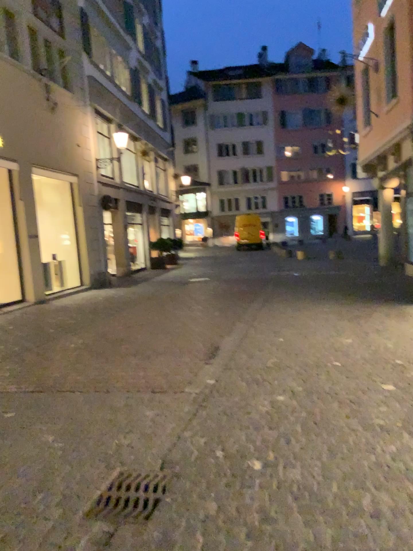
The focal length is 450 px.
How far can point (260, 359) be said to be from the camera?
4.65m

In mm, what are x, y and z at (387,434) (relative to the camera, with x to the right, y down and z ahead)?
(1155, 1051, 2865)

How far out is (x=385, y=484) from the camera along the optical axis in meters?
2.31

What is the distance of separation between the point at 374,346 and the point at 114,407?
2662 millimetres

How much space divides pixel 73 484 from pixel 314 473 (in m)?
1.36

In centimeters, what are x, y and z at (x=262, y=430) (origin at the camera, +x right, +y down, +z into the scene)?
(39, 111, 311)

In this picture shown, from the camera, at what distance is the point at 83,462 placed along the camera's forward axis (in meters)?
2.83

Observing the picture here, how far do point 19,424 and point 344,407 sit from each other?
8.19 feet

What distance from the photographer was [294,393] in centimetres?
371

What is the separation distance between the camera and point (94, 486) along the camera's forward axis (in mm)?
2562

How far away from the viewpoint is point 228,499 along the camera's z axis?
7.64 ft

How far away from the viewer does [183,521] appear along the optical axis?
2209 mm

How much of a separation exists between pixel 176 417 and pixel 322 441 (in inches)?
45.2

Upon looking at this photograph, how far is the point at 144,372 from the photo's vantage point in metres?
4.60

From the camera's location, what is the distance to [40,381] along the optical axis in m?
4.58

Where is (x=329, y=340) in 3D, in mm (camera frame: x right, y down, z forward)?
(1365, 780, 4977)
